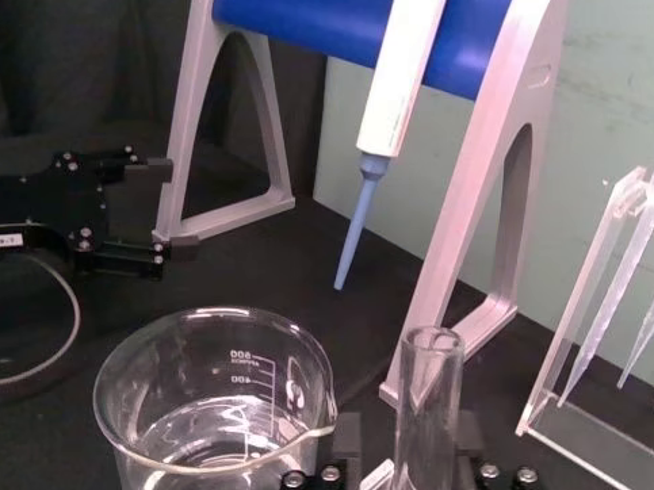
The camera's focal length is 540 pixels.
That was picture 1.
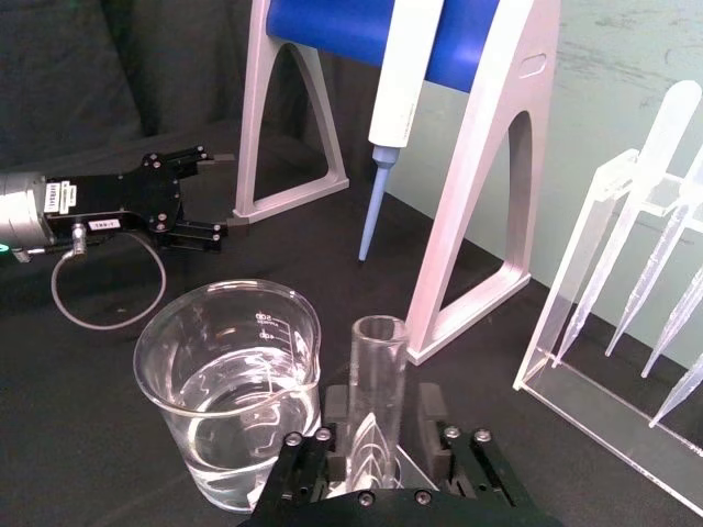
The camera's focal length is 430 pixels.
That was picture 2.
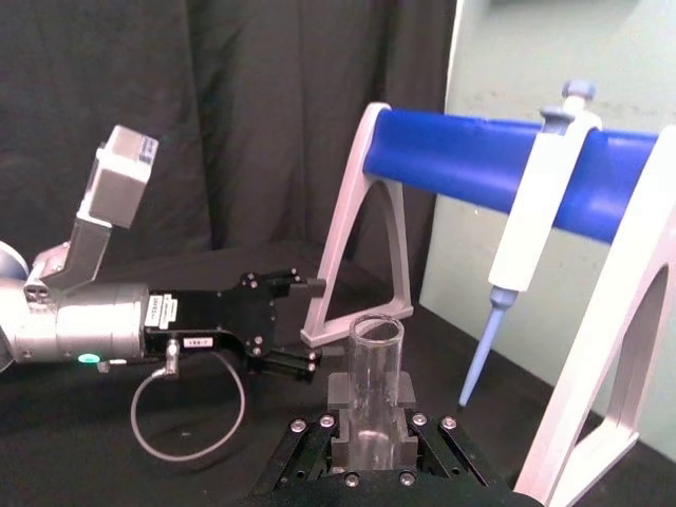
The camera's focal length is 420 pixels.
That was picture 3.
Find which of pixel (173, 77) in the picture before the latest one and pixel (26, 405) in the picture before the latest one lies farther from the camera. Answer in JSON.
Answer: {"result": "pixel (173, 77) in the picture before the latest one"}
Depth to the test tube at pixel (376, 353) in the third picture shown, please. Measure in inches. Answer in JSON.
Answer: {"result_in": 5.2}
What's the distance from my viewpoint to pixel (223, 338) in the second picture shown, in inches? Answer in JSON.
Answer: {"result_in": 11.0}
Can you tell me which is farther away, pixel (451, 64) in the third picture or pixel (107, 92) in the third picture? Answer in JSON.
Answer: {"result": "pixel (451, 64) in the third picture"}
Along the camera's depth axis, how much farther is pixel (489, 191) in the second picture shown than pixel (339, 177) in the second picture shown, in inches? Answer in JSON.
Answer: {"result_in": 9.1}
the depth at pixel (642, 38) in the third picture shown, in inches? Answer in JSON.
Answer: {"result_in": 22.5}
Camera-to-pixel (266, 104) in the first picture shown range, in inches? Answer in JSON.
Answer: {"result_in": 21.6}
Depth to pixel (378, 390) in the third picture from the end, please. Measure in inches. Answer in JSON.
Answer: {"result_in": 15.8}
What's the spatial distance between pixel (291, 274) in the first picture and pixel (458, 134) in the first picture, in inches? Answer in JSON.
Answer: {"result_in": 17.2}
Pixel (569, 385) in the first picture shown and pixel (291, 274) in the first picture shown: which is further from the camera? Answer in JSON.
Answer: {"result": "pixel (291, 274) in the first picture shown"}
